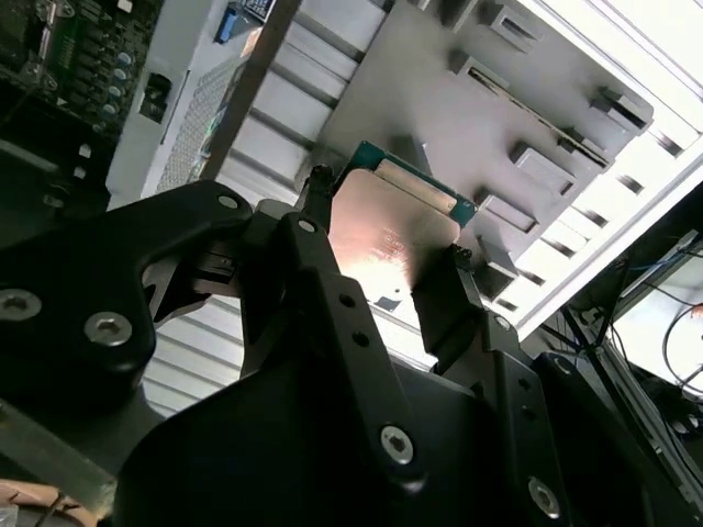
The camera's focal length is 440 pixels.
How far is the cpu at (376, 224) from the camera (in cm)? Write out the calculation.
Actual span: about 4.1 cm
Opposite edges: (332, 198), (434, 259)
Span in the image = sqrt((434 - 332)^2 + (259 - 198)^2) = 119 px
Distance from the camera = focal length * actual span / span in the image = 440 * 4.1 / 119 = 15.2 cm
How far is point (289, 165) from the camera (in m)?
0.375
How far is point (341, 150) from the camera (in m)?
0.360
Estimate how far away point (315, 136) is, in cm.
36.0
